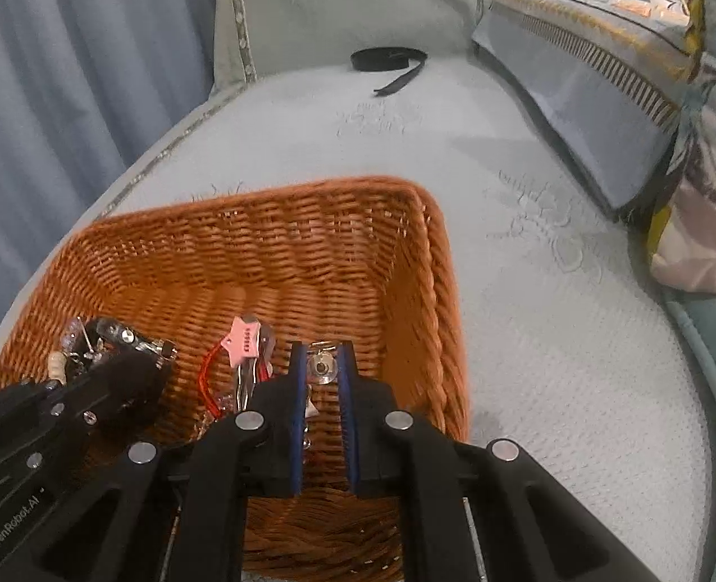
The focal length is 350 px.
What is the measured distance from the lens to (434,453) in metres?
0.07

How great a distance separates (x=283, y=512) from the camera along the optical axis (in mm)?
128

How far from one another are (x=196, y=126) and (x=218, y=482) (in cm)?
69.1

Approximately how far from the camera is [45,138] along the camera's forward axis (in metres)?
0.38

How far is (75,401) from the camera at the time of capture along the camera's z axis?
4.23 inches

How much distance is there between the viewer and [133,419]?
15.1 centimetres

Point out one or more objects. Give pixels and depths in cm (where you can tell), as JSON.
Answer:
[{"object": "orange wicker basket", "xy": [324, 242], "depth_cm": 20.9}, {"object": "folded quilt", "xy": [588, 68]}, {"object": "pink star hair clip", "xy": [243, 341], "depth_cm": 14.6}, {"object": "black strap", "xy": [389, 59], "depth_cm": 66.2}, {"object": "red cord bracelet", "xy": [203, 378]}, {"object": "small round clear jewel", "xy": [323, 367]}]

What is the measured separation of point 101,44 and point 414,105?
65.5 cm

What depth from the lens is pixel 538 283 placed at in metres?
0.22

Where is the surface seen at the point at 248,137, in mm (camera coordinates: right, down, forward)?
(-157, -224, 451)

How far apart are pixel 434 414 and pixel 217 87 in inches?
40.93

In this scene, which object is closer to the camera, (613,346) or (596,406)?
(596,406)

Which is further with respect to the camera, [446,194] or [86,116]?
[86,116]

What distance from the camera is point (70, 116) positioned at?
16.92 inches

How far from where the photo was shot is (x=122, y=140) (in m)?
0.58

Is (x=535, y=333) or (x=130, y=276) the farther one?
(x=130, y=276)

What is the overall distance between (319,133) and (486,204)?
24.5 centimetres

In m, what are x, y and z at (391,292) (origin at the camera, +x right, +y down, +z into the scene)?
(0.019, 0.001, 0.196)
